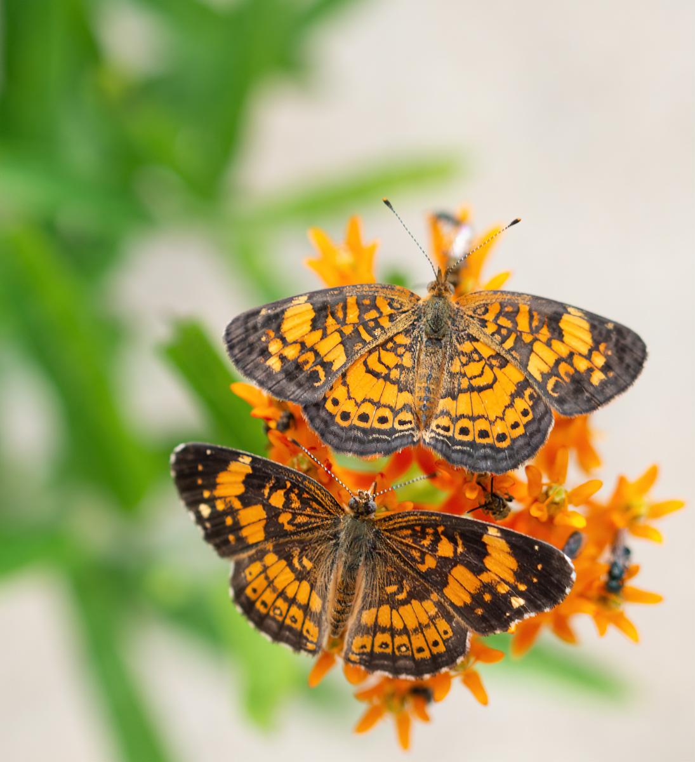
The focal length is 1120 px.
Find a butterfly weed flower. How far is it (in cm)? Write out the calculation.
Pixel: (471, 490)
Endpoints: (346, 231), (570, 642)
Apparent span = sqrt((570 - 346)^2 + (642 - 231)^2) = 468 px
Physical span: about 4.4 cm
Distance = focal length * physical span / apparent span = 1120 * 4.4 / 468 = 10.5 cm
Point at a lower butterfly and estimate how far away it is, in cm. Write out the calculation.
Pixel: (360, 564)
Endpoints: (186, 507), (555, 604)
Apparent span = sqrt((555 - 186)^2 + (604 - 507)^2) = 382 px
Physical span: about 3.5 cm
Distance = focal length * physical span / apparent span = 1120 * 3.5 / 382 = 10.3 cm
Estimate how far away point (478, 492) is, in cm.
10.1
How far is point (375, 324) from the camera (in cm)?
10.7
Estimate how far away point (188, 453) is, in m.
0.10
